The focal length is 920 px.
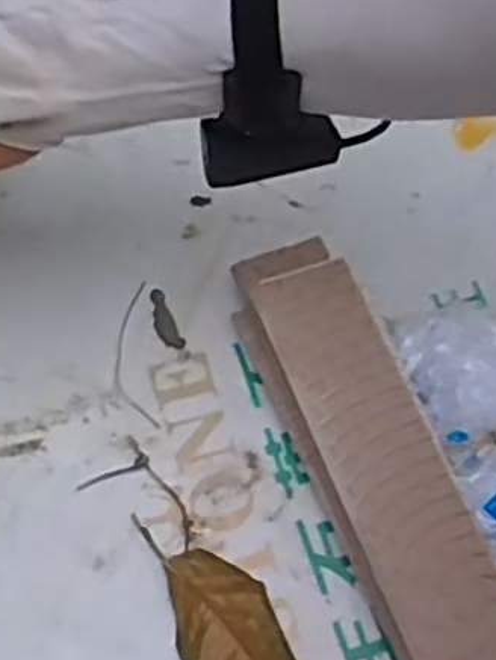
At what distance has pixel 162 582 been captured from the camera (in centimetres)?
50.0

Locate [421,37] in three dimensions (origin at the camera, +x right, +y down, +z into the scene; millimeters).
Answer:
(74, -124, 405)

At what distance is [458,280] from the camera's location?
597 millimetres

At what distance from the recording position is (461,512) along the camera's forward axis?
48.0cm

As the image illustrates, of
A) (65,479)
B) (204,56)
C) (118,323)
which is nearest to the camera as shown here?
(204,56)

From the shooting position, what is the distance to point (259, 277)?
0.569m

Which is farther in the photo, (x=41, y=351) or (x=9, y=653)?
(x=41, y=351)

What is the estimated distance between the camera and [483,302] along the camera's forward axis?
586 mm

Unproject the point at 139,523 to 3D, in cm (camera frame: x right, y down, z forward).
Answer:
(-6.2, 11.0, 51.9)

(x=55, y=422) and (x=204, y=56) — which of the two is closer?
(x=204, y=56)

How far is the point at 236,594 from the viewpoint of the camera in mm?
489

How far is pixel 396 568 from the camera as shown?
466mm

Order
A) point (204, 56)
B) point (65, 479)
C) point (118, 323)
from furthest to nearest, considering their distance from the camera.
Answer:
point (118, 323) → point (65, 479) → point (204, 56)

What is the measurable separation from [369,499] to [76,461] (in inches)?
6.86

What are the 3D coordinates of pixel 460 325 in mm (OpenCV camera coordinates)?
(129, -3, 553)

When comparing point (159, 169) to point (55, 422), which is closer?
point (55, 422)

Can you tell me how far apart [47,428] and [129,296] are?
101 millimetres

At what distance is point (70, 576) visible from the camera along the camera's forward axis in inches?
19.91

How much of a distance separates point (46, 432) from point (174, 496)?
8.7 centimetres

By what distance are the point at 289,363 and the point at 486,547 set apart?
0.498 ft

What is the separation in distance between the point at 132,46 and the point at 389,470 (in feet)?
0.814

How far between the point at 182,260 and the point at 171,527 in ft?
0.594

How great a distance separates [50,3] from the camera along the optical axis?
1.476 ft
